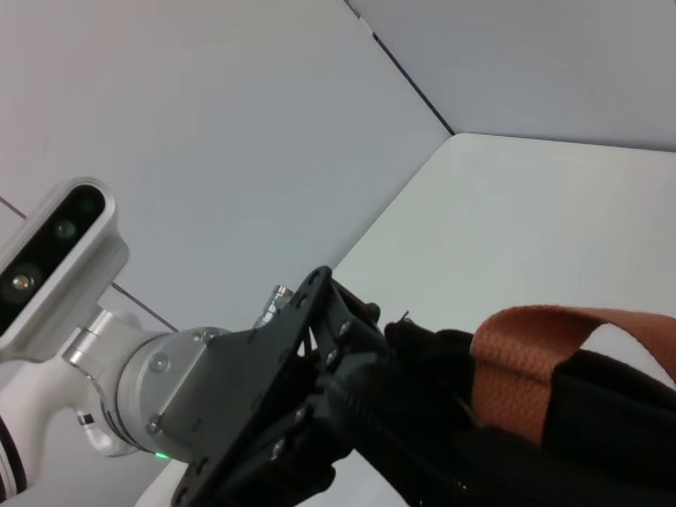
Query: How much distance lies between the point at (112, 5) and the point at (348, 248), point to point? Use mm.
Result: about 376 mm
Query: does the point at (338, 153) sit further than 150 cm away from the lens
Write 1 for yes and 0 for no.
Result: 0
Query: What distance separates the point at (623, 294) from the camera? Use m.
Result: about 0.52 m
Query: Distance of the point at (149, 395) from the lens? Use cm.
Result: about 31 cm
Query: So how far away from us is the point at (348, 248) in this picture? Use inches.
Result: about 34 in
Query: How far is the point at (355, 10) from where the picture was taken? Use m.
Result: about 0.79 m
